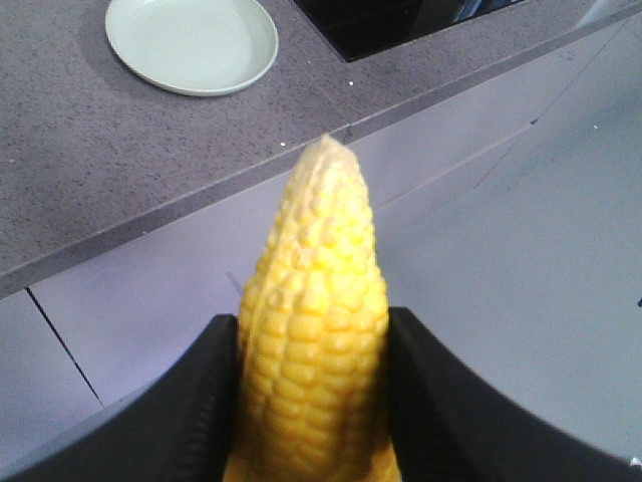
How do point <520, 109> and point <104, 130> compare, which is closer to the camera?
Should be point <104, 130>.
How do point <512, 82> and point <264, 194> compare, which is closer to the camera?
Should be point <264, 194>.
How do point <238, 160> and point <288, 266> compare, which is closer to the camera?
Should be point <288, 266>.
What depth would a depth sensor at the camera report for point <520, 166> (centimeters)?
Maybe 174.8 cm.
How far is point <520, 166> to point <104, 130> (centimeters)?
Just about 155.5 cm.
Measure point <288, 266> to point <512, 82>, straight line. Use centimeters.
It comes to 87.7 cm.
